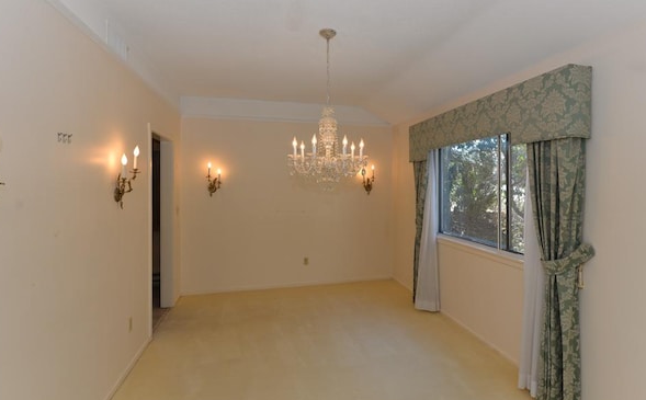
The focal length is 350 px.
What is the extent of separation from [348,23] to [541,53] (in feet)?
5.05

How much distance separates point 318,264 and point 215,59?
3.39 metres

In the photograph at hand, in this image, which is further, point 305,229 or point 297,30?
point 305,229

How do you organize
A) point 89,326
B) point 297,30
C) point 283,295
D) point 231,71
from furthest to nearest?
1. point 283,295
2. point 231,71
3. point 297,30
4. point 89,326

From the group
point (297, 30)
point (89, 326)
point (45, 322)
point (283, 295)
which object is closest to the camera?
point (45, 322)

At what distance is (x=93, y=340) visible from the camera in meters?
2.40

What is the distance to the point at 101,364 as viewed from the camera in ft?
8.16

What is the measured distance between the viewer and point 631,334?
7.23ft

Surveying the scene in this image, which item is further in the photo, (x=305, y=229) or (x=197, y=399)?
(x=305, y=229)

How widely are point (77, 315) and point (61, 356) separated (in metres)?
0.26

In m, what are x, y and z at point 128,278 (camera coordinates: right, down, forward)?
(-1.74, 0.71, 3.08)

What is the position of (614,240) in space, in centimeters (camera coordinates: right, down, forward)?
(191, 27, 230)

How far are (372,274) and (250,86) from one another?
3.53 meters

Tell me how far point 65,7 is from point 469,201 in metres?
3.98

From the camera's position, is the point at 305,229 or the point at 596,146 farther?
the point at 305,229

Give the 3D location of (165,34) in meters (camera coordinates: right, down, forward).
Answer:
(-1.36, -1.43, 2.97)

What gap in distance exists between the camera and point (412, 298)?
4.85m

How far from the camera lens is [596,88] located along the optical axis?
2.41 meters

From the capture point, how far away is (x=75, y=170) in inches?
84.8

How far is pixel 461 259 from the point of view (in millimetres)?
4040

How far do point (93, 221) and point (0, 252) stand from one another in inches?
34.9

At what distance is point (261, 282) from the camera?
5404mm

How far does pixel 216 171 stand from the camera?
5.16 meters
